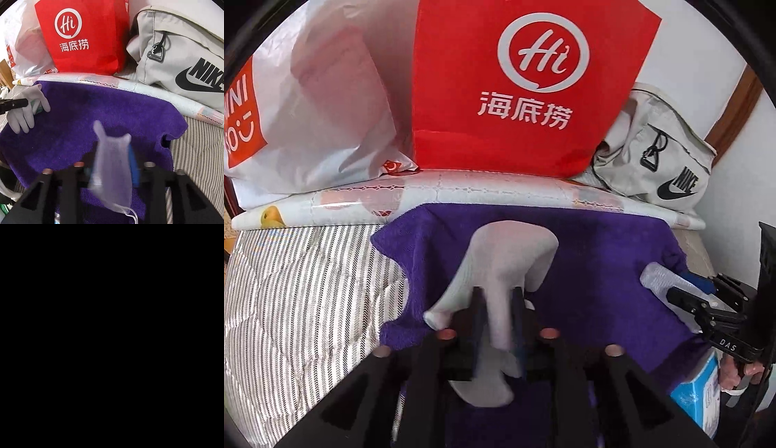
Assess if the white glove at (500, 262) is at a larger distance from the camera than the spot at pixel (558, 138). no
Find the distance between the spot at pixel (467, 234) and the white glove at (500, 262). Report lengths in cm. 5.7cm
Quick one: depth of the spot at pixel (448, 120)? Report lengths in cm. 18.3cm
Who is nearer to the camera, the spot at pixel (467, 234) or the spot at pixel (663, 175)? the spot at pixel (467, 234)
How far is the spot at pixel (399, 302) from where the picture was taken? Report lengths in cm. 15.1cm
